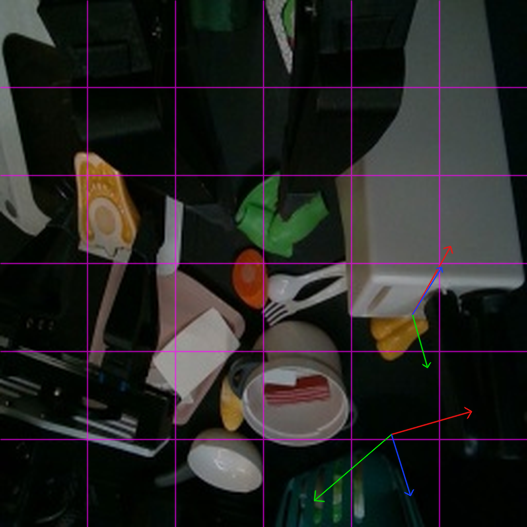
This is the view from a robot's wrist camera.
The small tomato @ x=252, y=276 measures 1.2 inches across.
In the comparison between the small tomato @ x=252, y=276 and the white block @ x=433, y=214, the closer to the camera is the white block.
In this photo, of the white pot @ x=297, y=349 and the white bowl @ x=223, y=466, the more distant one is the white bowl.
